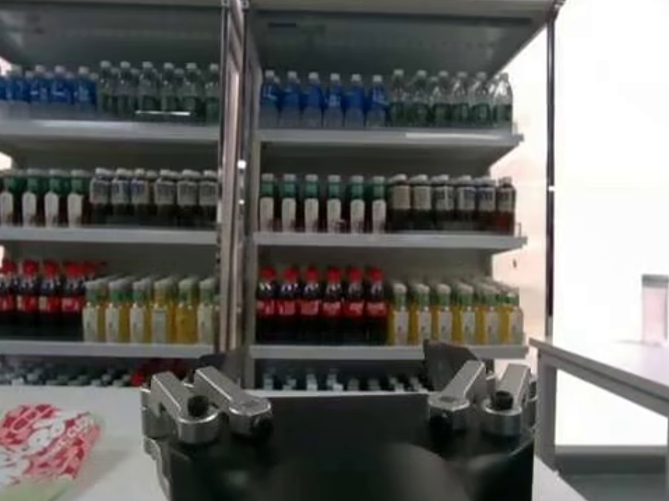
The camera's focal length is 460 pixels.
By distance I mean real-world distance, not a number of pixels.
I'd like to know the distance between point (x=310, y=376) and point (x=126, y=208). 81.9 centimetres.
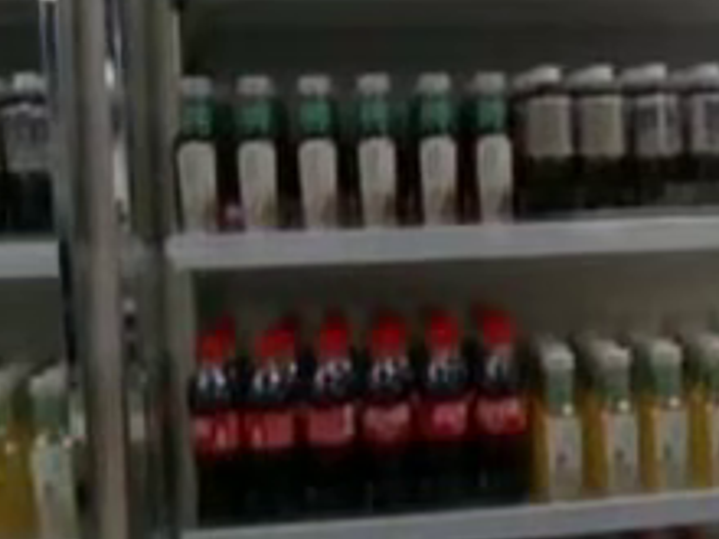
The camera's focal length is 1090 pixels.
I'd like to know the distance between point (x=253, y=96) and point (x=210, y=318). 35.7 centimetres.
